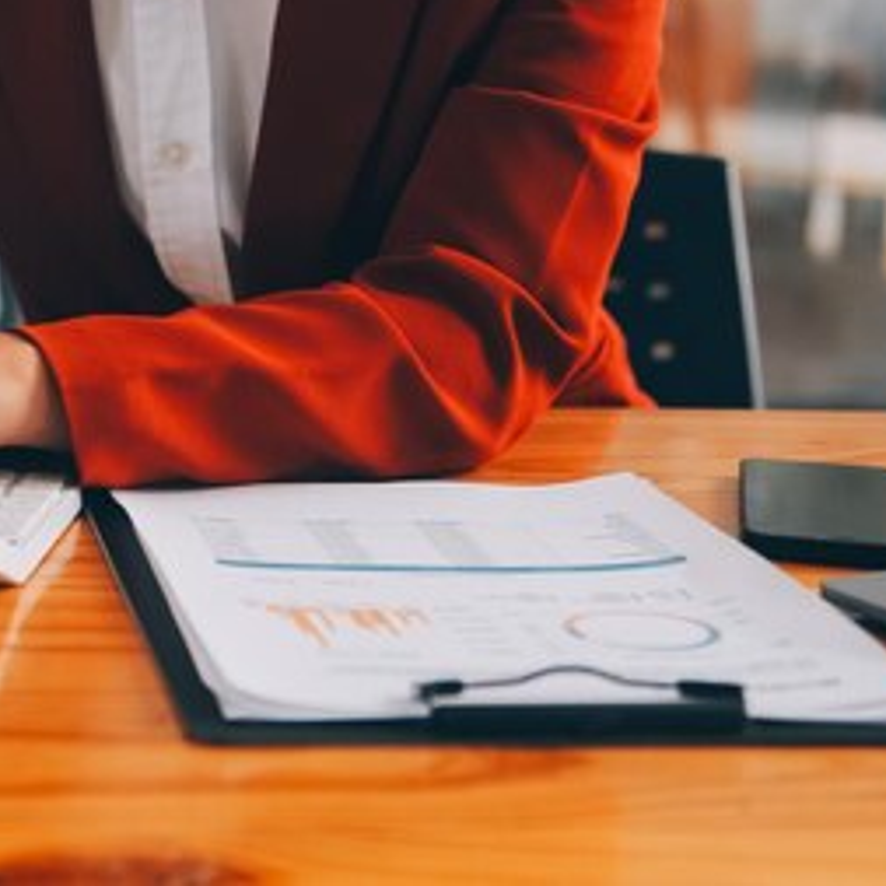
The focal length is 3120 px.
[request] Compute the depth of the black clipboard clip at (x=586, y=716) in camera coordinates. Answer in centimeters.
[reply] Around 91.6 cm
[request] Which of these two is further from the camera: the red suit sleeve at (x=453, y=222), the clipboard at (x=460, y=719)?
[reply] The red suit sleeve
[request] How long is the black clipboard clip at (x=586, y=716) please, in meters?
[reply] Around 0.094 m
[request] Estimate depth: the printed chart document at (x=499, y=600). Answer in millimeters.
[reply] Around 1003 mm
